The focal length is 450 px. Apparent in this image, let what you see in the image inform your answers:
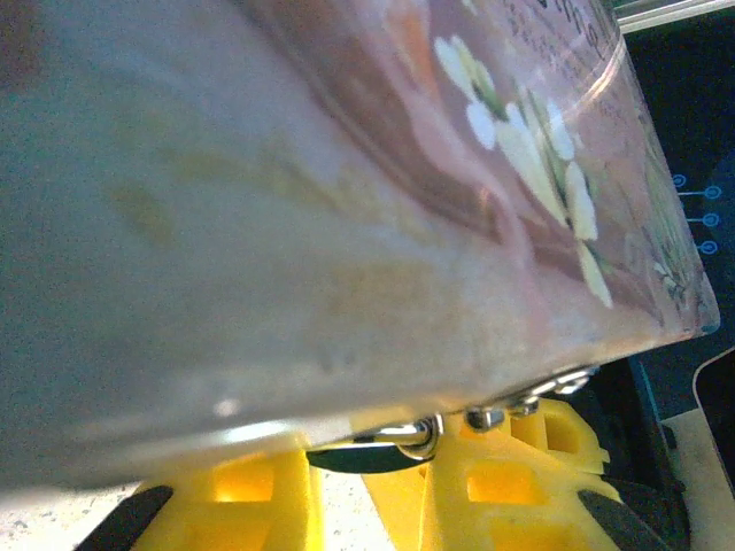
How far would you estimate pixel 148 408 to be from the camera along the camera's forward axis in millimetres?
40

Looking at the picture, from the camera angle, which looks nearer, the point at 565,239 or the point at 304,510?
the point at 304,510

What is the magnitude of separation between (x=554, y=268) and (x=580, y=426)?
0.072 metres

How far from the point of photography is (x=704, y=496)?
14.0cm

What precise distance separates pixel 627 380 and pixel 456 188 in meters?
0.122

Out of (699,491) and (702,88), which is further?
(702,88)

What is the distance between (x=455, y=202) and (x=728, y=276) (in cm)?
68.1

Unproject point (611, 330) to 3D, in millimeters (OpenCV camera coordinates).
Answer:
(49, 11, 90)

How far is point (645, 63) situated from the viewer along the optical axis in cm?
65.9

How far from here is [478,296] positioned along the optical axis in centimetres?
6.4

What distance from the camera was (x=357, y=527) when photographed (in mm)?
244

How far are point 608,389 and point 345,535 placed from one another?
16.3cm

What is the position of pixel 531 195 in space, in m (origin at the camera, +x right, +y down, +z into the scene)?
(0.029, -0.014, 0.080)

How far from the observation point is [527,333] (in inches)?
2.77

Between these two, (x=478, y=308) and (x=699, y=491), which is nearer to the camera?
(x=478, y=308)

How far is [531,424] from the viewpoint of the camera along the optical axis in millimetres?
125

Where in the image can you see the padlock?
[362, 457]

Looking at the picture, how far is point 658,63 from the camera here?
25.49 inches
